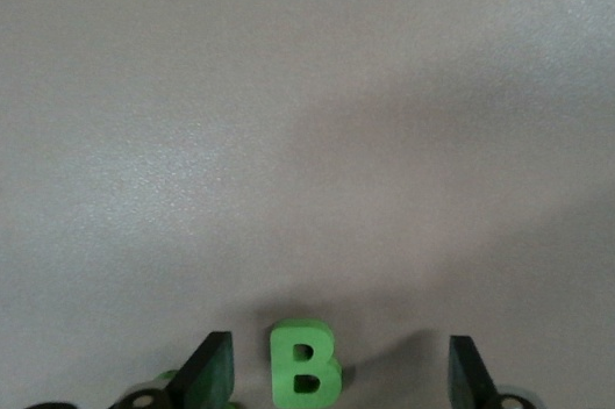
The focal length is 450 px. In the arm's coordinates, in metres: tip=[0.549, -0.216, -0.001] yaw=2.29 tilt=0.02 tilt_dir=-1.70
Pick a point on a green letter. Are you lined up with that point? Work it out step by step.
Green letter: at (307, 371)
Where the gripper would land: (340, 363)
Error right in the image ≈ -0.011 m
Error up in the image ≈ -0.001 m
Image right, in the arm's axes = (cos(yaw), sin(yaw)) = (cos(2.29), sin(2.29)) = (-0.659, 0.752)
Image up, in the arm's axes = (-sin(yaw), cos(yaw)) = (-0.752, -0.659)
Move = error right × image right + error up × image up = -0.011 × (-0.659, 0.752) + (-0.001) × (-0.752, -0.659) = (0.008, -0.008) m
New position = tip + move = (0.549, -0.216) + (0.008, -0.008) = (0.557, -0.224) m
Distance to move = √(0.008² + (-0.008)²) = 0.011 m
Lined up (within 0.02 m)? 0.011 < 0.02, so yes
